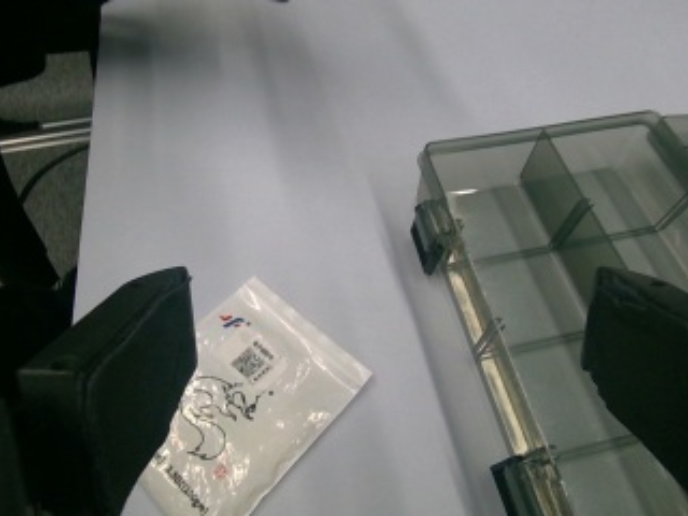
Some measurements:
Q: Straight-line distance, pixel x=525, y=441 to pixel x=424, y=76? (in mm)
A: 243mm
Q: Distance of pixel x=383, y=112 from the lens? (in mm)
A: 298mm
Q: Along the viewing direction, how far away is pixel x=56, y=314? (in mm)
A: 309mm
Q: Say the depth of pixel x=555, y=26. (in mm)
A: 347mm
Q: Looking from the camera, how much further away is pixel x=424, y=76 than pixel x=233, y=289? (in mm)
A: 84mm
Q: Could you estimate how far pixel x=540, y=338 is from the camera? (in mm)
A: 220mm
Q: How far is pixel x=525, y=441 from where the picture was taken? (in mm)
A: 166mm
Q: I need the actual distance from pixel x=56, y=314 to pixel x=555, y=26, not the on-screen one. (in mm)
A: 409mm
